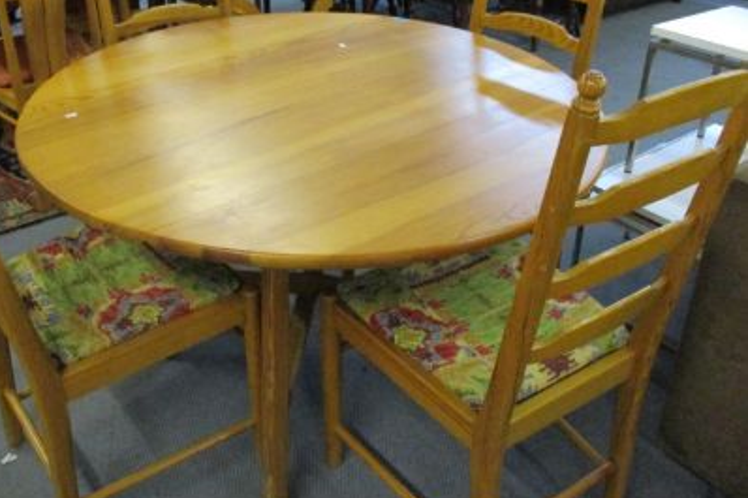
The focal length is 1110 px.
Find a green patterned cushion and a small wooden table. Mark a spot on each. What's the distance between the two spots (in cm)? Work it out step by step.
Green patterned cushion: pixel (467, 318), depth: about 208.2 cm
Small wooden table: pixel (303, 155), depth: about 207.7 cm
Offset in the image plane: about 43.2 cm
Depth offset = 208.2 - 207.7 = 0.5 cm
Distance = sqrt(offset in the image plane^2 + depth offset^2) = sqrt(43.2^2 + 0.5^2) = 43.2 cm
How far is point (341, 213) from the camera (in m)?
1.920
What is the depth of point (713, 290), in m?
2.171
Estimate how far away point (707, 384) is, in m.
2.220
